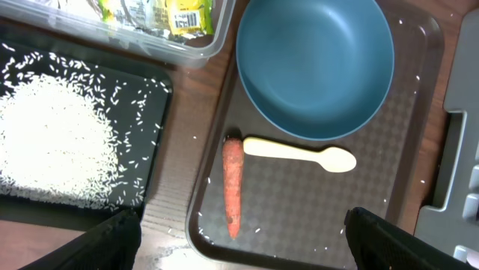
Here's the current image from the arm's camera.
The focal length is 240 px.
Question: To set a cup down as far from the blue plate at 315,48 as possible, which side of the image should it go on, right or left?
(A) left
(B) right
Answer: A

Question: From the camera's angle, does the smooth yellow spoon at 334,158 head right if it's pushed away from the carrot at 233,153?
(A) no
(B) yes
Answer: B

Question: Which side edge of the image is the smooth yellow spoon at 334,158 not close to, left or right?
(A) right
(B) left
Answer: B

